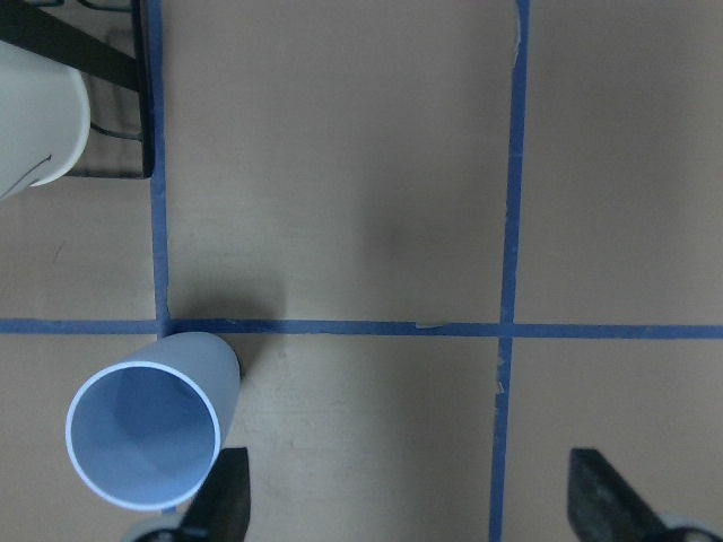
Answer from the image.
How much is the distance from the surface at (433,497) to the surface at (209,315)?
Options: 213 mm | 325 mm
213 mm
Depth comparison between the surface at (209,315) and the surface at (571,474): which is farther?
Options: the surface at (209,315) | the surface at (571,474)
the surface at (209,315)
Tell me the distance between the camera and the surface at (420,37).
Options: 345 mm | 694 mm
345 mm
